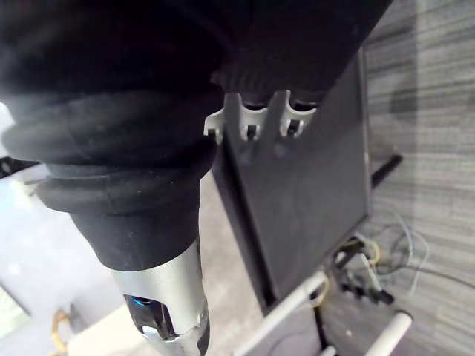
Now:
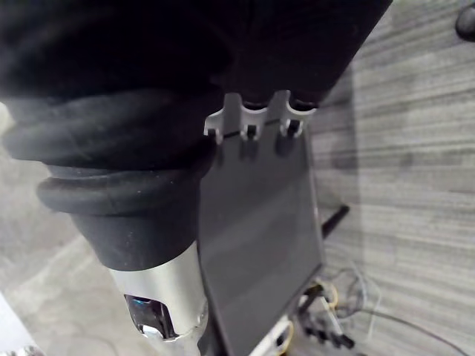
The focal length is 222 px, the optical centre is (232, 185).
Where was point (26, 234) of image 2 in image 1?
hidden
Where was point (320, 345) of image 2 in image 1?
[356, 300]
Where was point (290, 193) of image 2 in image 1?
[338, 137]
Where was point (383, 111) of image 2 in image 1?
[452, 39]
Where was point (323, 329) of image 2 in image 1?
[361, 285]
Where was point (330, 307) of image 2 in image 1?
[370, 264]
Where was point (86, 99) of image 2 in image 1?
on the gripper
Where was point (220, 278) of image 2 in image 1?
[266, 217]
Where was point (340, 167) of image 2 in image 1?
[396, 110]
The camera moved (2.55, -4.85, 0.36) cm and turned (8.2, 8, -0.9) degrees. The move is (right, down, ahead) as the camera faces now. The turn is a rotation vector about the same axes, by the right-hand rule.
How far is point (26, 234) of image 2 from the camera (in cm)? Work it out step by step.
Same point in image 1: hidden, so can't triangulate
Estimated depth ≈ 21.2 cm
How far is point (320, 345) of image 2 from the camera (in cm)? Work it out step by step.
Same point in image 1: (356, 300)
Lens distortion: small
Without the rotation = (356, 300) rotated by (-8.2, -8, 0.9) degrees = (325, 336)
Parallax in y = 336 - 345 = -9 px, too small to triangulate
Estimated depth ≈ 110.4 cm
